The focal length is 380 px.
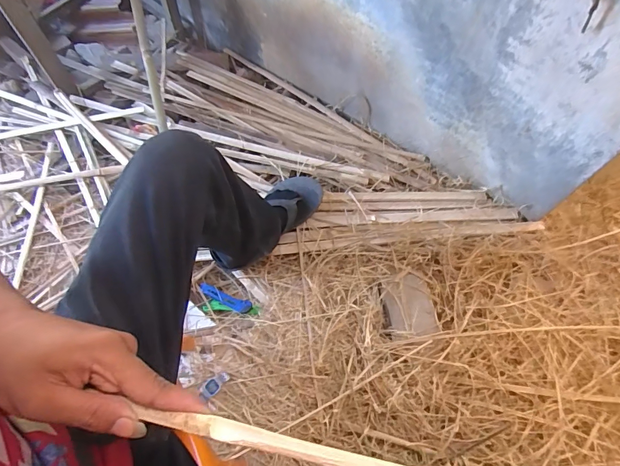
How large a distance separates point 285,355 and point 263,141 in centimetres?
55.1

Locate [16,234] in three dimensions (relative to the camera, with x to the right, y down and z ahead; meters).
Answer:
(-0.746, 0.005, 0.966)

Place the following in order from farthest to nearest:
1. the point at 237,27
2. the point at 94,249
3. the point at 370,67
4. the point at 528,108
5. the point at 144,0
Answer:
1. the point at 144,0
2. the point at 237,27
3. the point at 370,67
4. the point at 528,108
5. the point at 94,249

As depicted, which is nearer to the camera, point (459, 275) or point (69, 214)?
point (459, 275)

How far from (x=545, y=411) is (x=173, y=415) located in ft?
2.374

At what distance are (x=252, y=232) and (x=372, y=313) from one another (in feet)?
1.063

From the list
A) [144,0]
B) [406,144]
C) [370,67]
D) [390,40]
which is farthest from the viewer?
[144,0]

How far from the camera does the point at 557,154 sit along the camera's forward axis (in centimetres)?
76.6

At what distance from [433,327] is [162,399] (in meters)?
0.668

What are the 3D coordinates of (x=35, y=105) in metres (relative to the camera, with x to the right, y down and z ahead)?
(-0.756, -0.351, 1.046)

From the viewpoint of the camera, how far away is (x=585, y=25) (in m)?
0.578

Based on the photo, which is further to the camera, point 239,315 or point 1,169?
point 1,169

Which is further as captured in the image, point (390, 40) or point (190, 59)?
point (190, 59)

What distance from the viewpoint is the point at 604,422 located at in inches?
27.38

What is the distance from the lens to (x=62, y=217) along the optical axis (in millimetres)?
971

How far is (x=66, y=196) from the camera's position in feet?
3.292

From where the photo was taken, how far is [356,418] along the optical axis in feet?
2.451

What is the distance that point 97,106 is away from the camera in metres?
1.039

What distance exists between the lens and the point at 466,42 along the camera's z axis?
72.8 centimetres

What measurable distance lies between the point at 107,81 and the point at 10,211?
441mm

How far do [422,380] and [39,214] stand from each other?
988 mm

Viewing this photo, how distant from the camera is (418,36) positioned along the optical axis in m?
0.773

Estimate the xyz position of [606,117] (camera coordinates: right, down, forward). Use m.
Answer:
(0.511, -0.200, 0.656)
